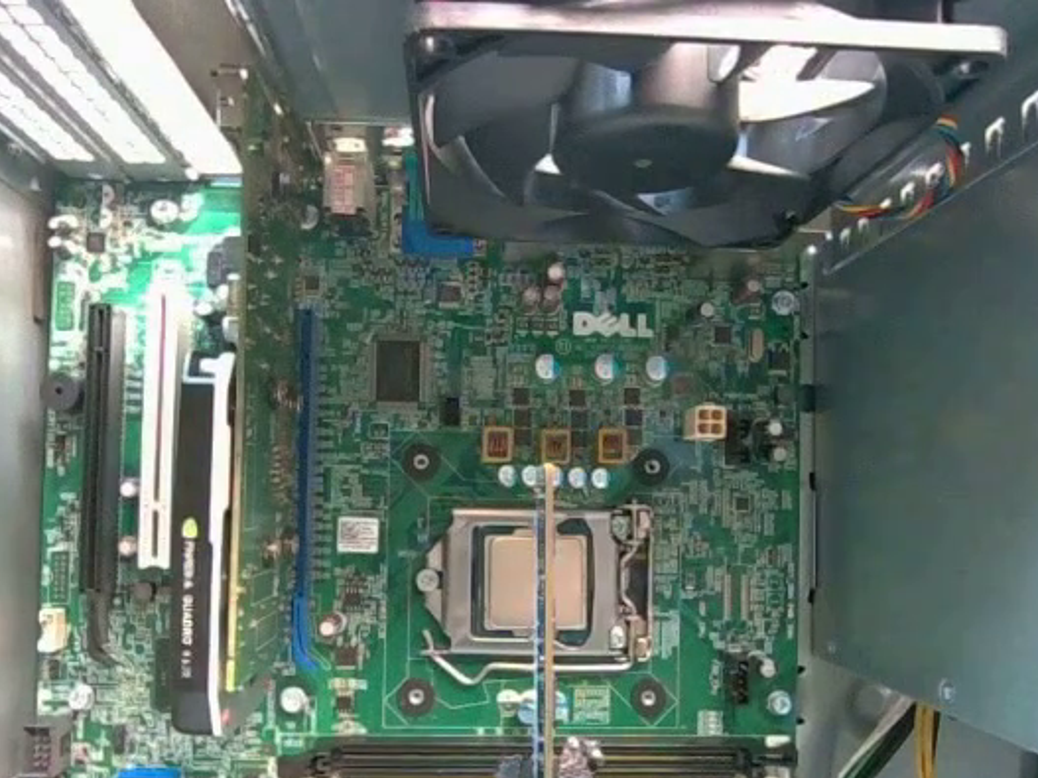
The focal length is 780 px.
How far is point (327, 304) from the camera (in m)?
0.253
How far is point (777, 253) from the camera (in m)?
0.256
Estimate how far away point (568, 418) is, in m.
0.255
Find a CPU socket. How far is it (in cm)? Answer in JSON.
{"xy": [485, 562], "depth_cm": 24.8}
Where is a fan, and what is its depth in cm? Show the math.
Pixel: (589, 136)
Edges: (415, 121), (927, 125)
Apparent span = √((927 - 415)² + (125 - 121)²) = 512 px
True span ≈ 9.5 cm
Distance = focal length × true span / apparent span = 780 × 9.5 / 512 = 14.5 cm
